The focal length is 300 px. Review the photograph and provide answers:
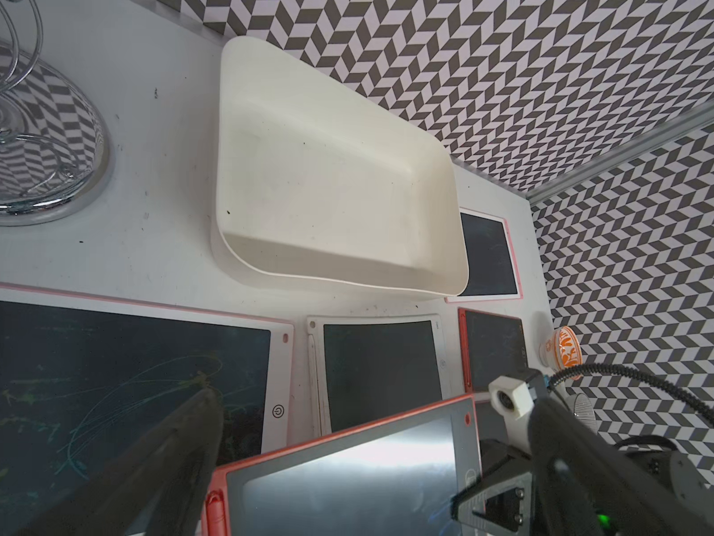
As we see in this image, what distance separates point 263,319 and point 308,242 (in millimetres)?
121

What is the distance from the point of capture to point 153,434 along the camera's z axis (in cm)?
7.0

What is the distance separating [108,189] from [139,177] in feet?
0.107

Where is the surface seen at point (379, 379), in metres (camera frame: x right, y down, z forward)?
(0.032, 0.153, 0.437)

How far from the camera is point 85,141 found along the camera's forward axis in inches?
11.16

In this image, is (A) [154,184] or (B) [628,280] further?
(B) [628,280]

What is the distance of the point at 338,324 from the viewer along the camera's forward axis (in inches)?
16.62

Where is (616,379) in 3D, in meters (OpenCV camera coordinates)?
(0.631, 0.255, 0.757)

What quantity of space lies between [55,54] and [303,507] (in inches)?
18.16

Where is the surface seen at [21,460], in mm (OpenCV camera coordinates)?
(-262, 140, 219)

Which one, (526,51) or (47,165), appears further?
(526,51)

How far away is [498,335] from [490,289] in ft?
0.312

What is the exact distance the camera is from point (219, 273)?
13.73 inches

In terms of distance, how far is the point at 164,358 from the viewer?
29.5cm

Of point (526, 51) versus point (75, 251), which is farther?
point (526, 51)

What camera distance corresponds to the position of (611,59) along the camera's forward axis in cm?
52.1

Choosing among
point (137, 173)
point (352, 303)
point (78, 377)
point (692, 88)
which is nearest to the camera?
point (78, 377)

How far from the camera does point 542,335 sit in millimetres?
770

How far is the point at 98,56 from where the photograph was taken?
32.7 cm

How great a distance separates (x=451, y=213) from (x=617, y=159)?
1.803 ft

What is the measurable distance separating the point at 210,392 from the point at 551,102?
0.725m

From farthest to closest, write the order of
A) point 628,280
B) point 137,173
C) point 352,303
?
point 628,280
point 352,303
point 137,173

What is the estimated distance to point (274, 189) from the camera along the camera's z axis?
1.342 feet
